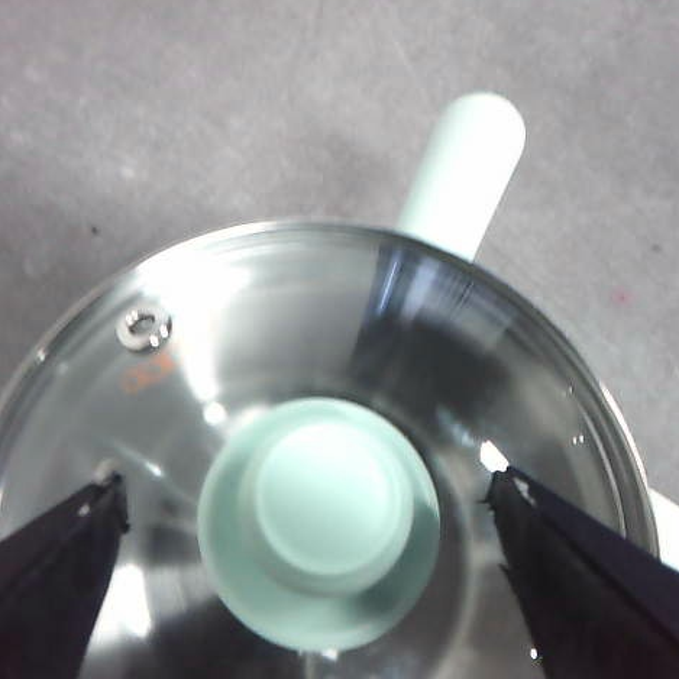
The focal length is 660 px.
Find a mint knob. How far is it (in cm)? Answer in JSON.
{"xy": [326, 498], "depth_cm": 11.3}
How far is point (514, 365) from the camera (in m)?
0.173
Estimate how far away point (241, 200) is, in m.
0.352
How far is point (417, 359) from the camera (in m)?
0.179
